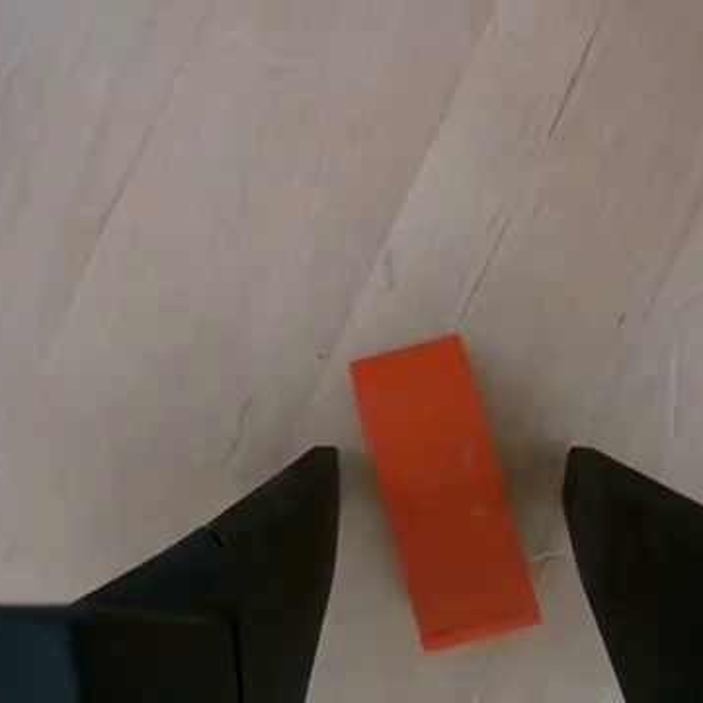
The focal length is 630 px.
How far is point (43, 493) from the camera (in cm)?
10.7
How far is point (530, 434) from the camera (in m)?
0.11
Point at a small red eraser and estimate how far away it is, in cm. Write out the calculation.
Pixel: (440, 487)
Edge pixels: (404, 348), (483, 638)
Span in the image = sqrt((483 - 404)^2 + (638 - 348)^2) = 301 px
Actual span ≈ 4.6 cm
Distance from the camera = focal length * actual span / span in the image = 630 * 4.6 / 301 = 9.6 cm
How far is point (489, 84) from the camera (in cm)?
10.7
